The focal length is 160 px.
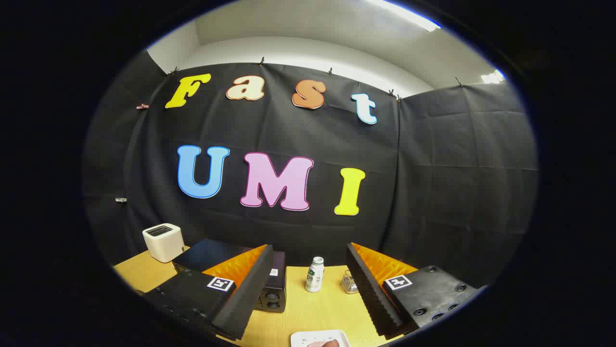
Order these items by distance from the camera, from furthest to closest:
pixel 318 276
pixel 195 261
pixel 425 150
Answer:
pixel 425 150
pixel 318 276
pixel 195 261

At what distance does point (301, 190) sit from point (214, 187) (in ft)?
1.514

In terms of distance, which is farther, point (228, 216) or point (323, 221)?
point (323, 221)

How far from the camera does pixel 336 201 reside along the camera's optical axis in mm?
866

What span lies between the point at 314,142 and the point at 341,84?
58.7 centimetres

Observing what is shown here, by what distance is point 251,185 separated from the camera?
29.74 inches

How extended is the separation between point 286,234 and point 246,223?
221mm

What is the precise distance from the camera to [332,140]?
87.5 cm

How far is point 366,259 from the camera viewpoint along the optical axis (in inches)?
4.12

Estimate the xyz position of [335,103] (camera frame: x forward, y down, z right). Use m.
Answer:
(0.891, -0.556, 0.149)

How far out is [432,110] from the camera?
2.521ft

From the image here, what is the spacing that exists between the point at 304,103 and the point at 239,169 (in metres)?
0.574

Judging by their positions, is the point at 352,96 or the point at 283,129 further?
the point at 352,96

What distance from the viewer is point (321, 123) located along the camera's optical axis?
861 millimetres

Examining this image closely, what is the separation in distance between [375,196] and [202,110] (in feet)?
4.048

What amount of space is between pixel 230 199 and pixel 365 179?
2.559ft

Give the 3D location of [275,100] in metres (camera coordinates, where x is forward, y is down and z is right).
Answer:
(0.792, -0.530, -0.217)

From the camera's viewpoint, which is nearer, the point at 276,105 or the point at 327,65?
the point at 276,105

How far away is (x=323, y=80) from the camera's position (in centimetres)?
87.8

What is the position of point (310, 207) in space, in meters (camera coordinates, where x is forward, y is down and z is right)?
(0.827, 0.171, -0.011)

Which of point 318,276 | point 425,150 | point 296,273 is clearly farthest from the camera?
point 425,150

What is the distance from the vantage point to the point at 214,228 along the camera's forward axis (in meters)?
0.693

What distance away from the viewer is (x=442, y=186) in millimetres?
695
